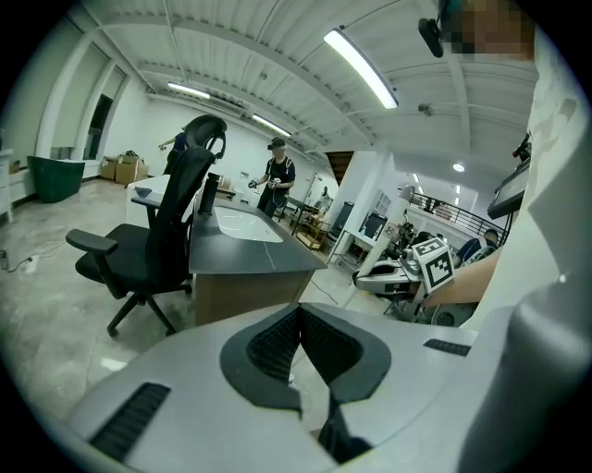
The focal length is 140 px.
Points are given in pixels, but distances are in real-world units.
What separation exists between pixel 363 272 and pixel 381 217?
8.924 ft

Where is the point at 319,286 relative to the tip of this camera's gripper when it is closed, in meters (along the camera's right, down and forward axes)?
(0.281, 0.626, 1.623)

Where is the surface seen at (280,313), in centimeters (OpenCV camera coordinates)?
(-1.1, 5.5, 8.8)

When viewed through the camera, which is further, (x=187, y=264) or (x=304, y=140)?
(x=304, y=140)

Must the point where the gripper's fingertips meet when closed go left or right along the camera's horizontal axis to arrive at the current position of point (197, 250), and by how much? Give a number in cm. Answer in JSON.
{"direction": "left", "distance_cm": 26.1}

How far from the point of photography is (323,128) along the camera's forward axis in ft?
10.043

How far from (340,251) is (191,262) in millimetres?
2639

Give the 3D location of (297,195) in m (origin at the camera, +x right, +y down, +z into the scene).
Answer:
(0.006, -1.414, 4.928)

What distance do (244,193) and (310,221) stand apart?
2.499 metres

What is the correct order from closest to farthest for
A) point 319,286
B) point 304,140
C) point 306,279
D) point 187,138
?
1. point 187,138
2. point 306,279
3. point 319,286
4. point 304,140

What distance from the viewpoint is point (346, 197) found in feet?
10.445

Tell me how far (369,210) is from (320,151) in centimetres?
245.7

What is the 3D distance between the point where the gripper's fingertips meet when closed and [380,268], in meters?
0.249

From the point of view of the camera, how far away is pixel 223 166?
3.834 meters

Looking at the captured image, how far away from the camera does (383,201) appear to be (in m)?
3.772

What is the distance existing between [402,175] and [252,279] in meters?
4.820

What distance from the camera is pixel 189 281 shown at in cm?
94.2

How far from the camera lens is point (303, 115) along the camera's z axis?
273.6 centimetres

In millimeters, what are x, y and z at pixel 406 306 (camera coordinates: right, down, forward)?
(230, 152, 231)

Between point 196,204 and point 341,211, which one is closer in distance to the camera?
point 196,204

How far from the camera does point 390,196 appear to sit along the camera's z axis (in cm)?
383.3

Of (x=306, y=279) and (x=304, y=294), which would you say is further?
(x=304, y=294)

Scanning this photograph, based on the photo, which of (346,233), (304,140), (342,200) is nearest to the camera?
(346,233)

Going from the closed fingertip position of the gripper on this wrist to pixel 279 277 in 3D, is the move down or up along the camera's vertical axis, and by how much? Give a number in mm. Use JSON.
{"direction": "down", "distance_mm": 102}

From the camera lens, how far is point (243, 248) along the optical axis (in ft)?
1.392

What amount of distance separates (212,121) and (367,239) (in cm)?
249.8

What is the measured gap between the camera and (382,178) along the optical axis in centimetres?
244.1
